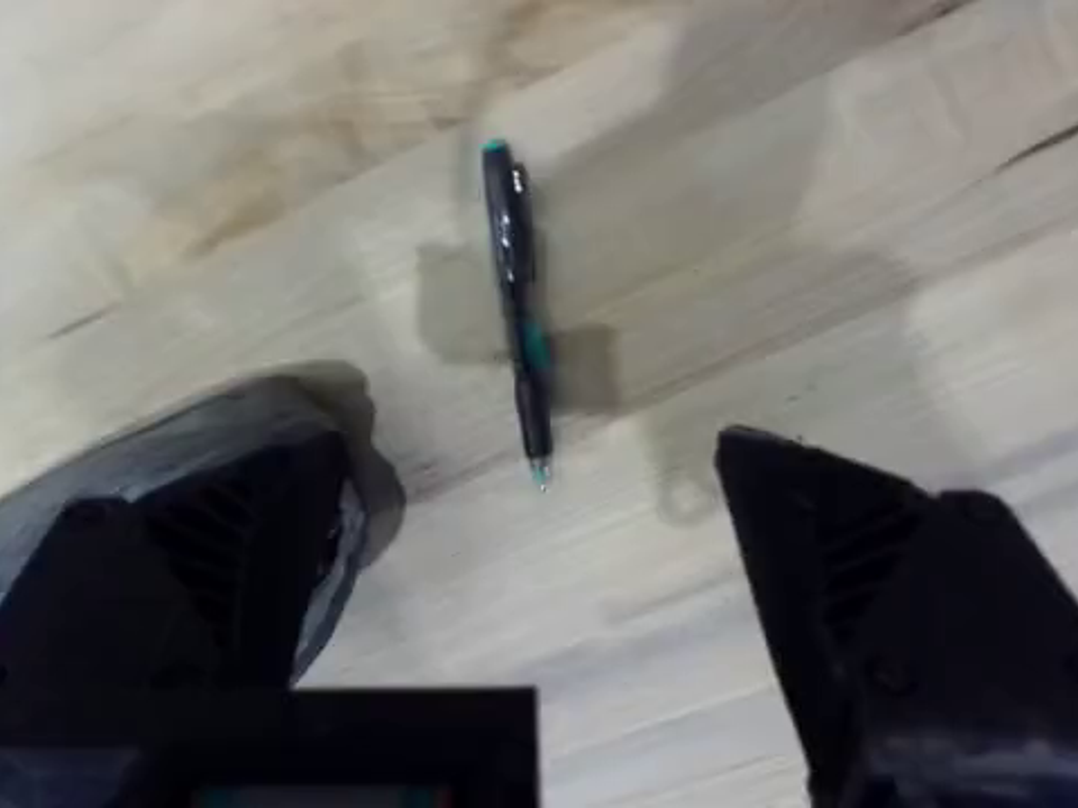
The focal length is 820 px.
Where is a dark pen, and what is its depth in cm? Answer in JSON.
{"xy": [506, 180], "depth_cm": 31.8}
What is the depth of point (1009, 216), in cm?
30.9
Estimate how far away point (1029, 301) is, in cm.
31.7
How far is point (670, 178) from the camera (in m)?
0.318
